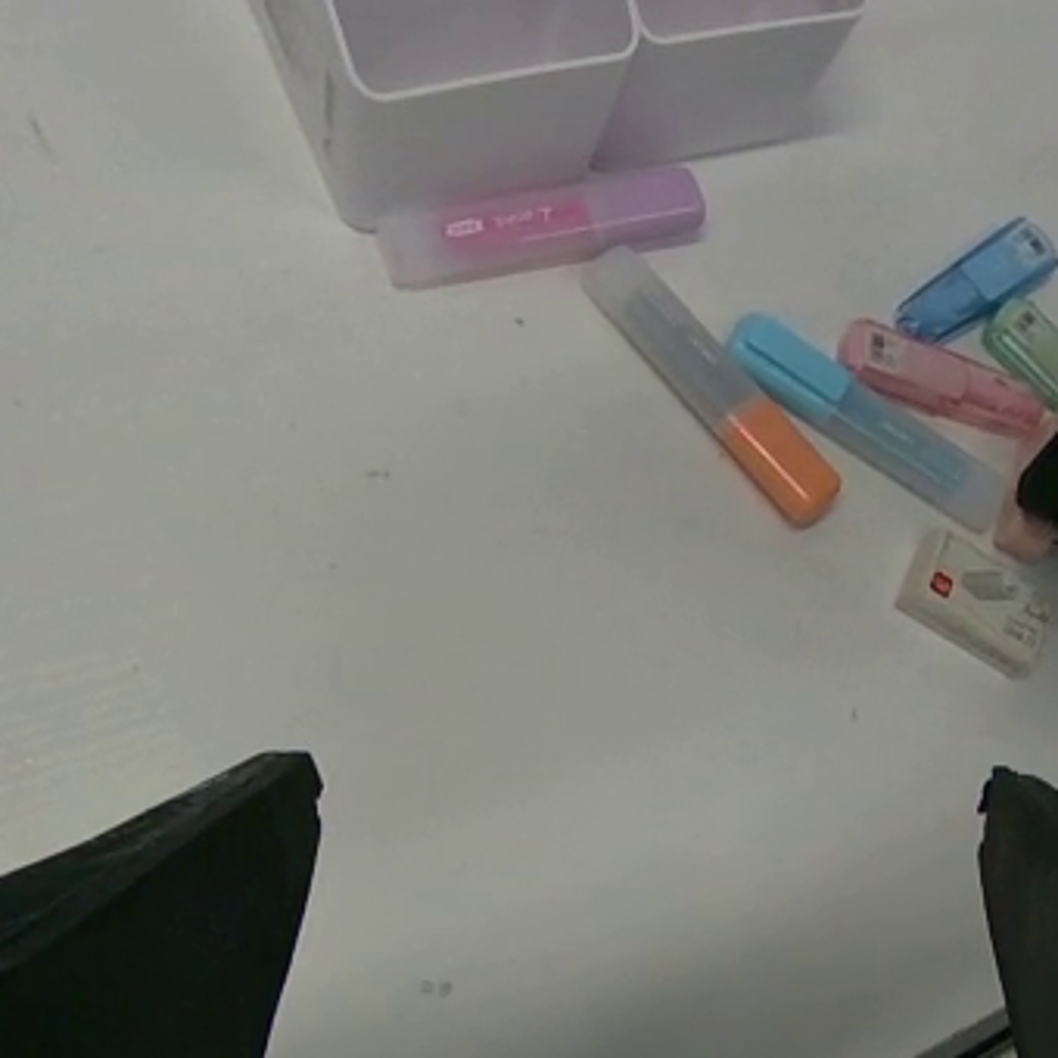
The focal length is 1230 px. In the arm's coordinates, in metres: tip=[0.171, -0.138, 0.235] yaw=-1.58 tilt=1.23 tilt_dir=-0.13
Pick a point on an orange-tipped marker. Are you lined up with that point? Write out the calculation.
Orange-tipped marker: at (791, 471)
Spot straight below the gripper: (408, 946)
Error right in the picture ~ 0.115 m
Error up in the picture ~ 0.163 m
Picture right, in the arm's axes = (cos(yaw), sin(yaw)) = (cos(-1.58), sin(-1.58)) = (-0.009, -1.000)
Picture up, in the arm's axes = (-sin(yaw), cos(yaw)) = (1.000, -0.009)
Move = error right * picture right + error up * picture up = 0.115 * (-0.009, -1.000) + 0.163 * (1.000, -0.009) = (0.162, -0.116) m
New position = tip + move = (0.171, -0.138) + (0.162, -0.116) = (0.333, -0.254) m
Length of the move = sqrt(0.162**2 + (-0.116)**2) = 0.199 m
Lined up (within 0.02 m)? 0.199 >= 0.02, so no
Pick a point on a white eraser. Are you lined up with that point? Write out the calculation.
White eraser: at (956, 592)
Spot straight below the gripper: (408, 946)
Error right in the picture ~ 0.177 m
Error up in the picture ~ 0.128 m
Picture right, in the arm's axes = (cos(yaw), sin(yaw)) = (cos(-1.58), sin(-1.58)) = (-0.009, -1.000)
Picture up, in the arm's axes = (-sin(yaw), cos(yaw)) = (1.000, -0.009)
Move = error right * picture right + error up * picture up = 0.177 * (-0.009, -1.000) + 0.128 * (1.000, -0.009) = (0.126, -0.178) m
New position = tip + move = (0.171, -0.138) + (0.126, -0.178) = (0.297, -0.316) m
Length of the move = sqrt(0.126**2 + (-0.178)**2) = 0.218 m
Lined up (within 0.02 m)? 0.218 >= 0.02, so no
